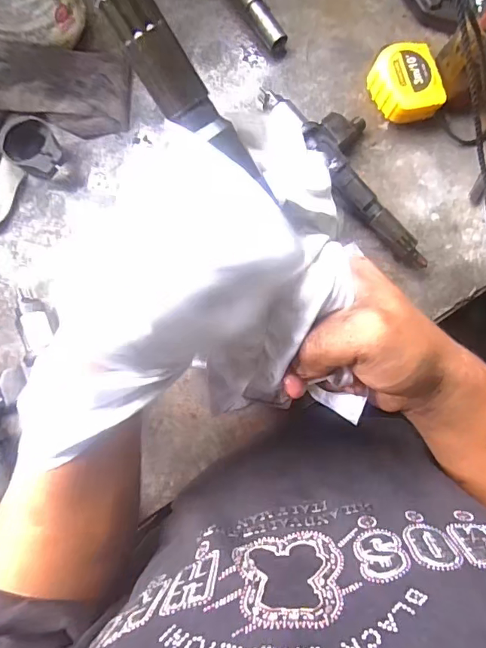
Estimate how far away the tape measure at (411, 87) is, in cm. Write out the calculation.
Edges: (406, 41), (406, 123)
Physical span ≈ 7.6 cm
Apparent span = 123 - 41 = 82 px
Focal length ≈ 460 px
Depth = focal length * physical span / apparent span = 460 * 7.6 / 82 = 42.6 cm
